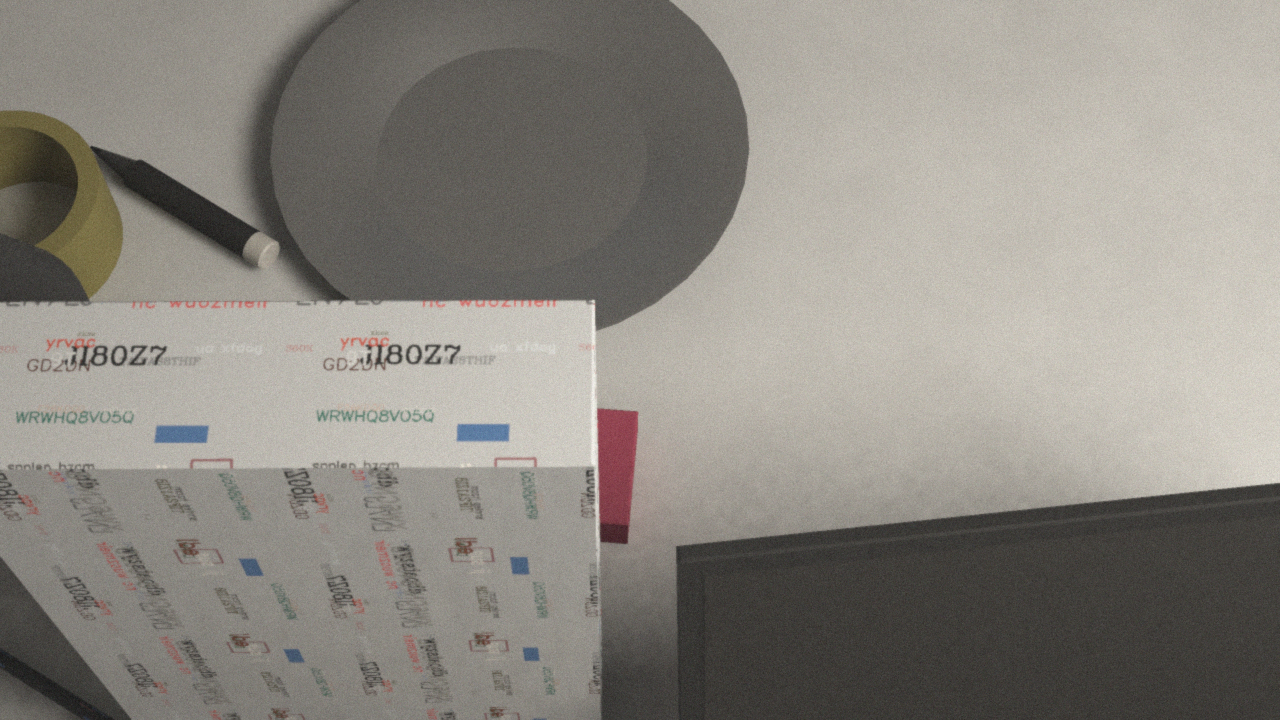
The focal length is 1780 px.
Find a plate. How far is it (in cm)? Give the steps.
Location: (510, 151)
Opposite edges: (271, 165), (746, 165)
Size in the image = 746 - 271 = 475 px
True size ≈ 24.0 cm
Depth = focal length × true size / size in the image = 1780 × 24.0 / 475 = 89.9 cm
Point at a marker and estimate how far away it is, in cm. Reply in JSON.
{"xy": [193, 209], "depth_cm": 88.8}
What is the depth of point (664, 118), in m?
0.928
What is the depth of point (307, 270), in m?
0.890
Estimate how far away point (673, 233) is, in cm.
88.8
